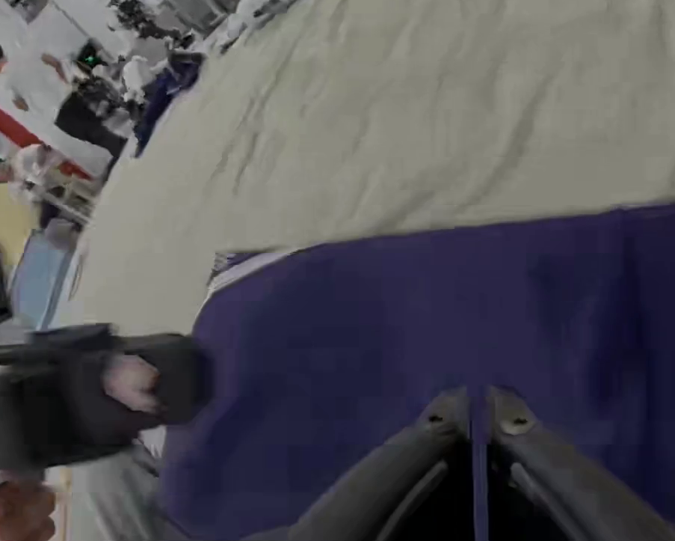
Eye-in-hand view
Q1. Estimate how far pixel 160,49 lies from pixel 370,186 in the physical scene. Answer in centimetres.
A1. About 455.0 centimetres apart.

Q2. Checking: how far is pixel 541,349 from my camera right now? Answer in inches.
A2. The camera is 6.7 inches from pixel 541,349.

